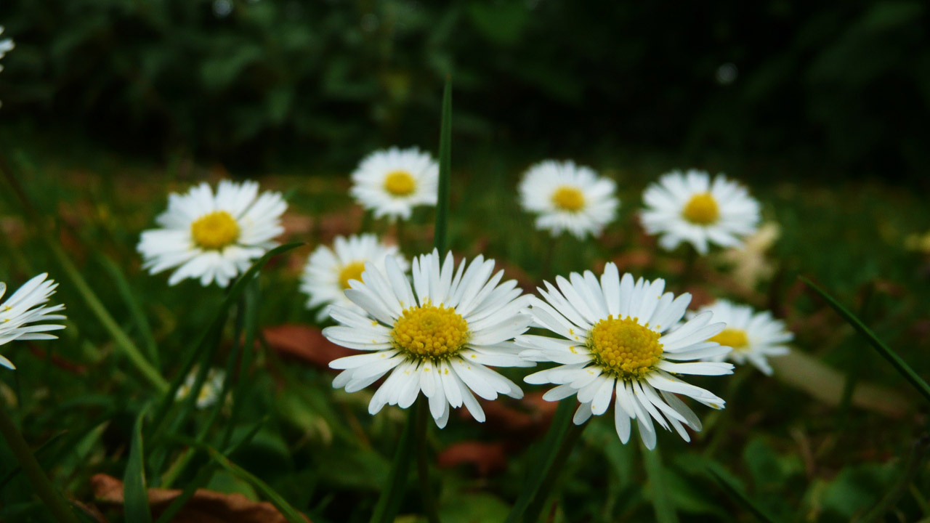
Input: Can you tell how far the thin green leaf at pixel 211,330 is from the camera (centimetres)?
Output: about 9.9 centimetres
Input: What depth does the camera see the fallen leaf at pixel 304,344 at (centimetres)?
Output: about 13.3 centimetres
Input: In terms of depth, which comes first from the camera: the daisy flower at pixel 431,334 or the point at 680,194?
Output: the daisy flower at pixel 431,334
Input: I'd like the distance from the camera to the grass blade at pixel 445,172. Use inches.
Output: about 3.9 inches
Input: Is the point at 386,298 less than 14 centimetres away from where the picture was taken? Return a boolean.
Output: true
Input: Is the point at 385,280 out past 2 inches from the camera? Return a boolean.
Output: true
